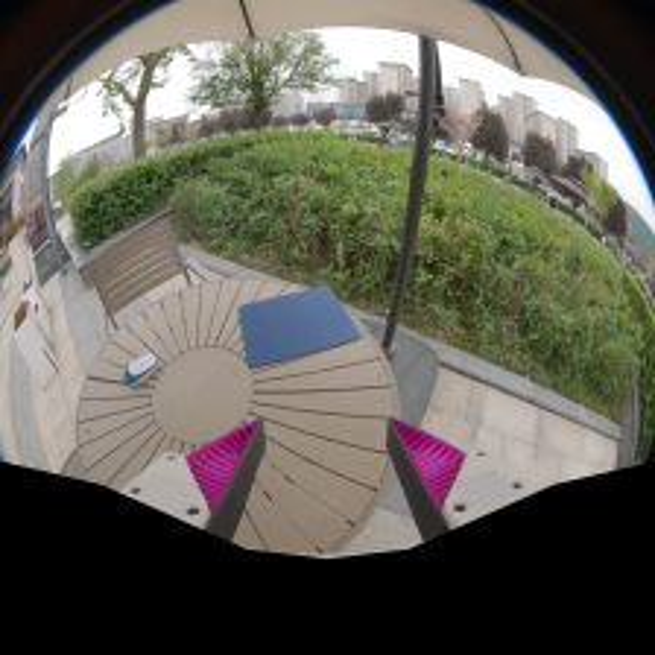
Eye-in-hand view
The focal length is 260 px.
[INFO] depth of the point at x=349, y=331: 59.0 cm
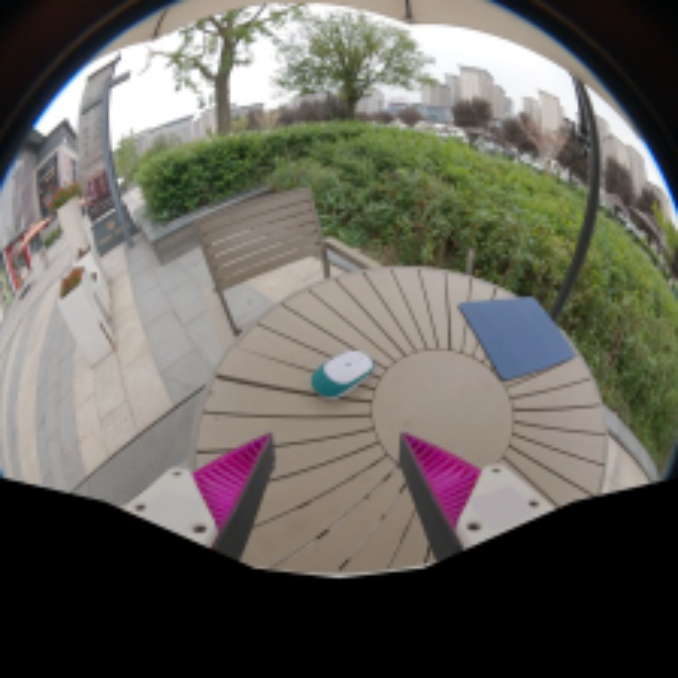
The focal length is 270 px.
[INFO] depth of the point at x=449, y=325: 49.8 cm
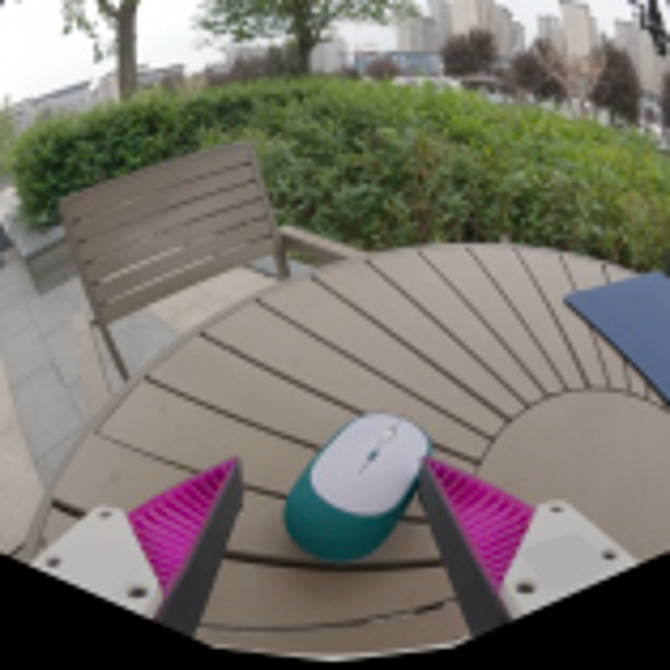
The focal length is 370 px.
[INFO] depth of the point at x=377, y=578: 15.9 cm
